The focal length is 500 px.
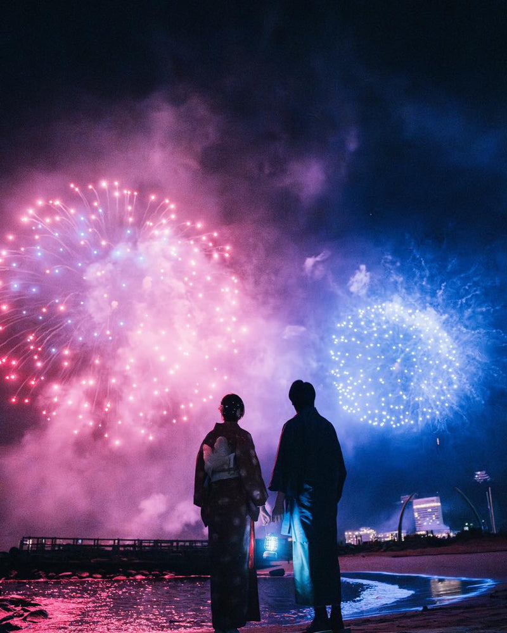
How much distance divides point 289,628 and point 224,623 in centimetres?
99

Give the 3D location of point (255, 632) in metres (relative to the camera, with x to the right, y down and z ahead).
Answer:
(0.02, 3.38, 5.38)

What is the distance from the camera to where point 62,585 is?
25.8 meters

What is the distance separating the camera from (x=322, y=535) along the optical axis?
4.98 m

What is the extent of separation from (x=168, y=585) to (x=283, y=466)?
23.6 metres

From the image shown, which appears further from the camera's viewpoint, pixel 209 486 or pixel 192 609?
pixel 192 609

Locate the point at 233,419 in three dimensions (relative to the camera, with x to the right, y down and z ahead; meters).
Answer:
(-0.21, 1.11, 5.41)

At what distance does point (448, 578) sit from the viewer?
12688mm

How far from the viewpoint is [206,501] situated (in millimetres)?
5188

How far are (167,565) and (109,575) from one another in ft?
29.7

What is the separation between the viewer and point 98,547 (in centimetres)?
4356

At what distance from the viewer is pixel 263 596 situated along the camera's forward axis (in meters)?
14.6

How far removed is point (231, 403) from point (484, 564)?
14869 millimetres

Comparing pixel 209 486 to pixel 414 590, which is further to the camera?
pixel 414 590

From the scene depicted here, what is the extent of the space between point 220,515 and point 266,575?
3599 centimetres

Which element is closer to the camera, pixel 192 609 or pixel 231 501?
pixel 231 501

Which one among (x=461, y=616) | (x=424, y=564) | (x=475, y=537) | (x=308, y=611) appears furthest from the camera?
(x=475, y=537)

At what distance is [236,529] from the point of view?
5016 millimetres

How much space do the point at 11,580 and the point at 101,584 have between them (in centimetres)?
857

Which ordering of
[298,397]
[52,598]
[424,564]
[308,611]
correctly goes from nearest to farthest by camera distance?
[298,397] < [308,611] < [52,598] < [424,564]

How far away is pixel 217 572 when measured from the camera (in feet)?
16.3

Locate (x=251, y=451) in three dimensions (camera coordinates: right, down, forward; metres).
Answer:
(-0.02, 1.42, 5.27)

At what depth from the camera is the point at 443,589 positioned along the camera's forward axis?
902 cm
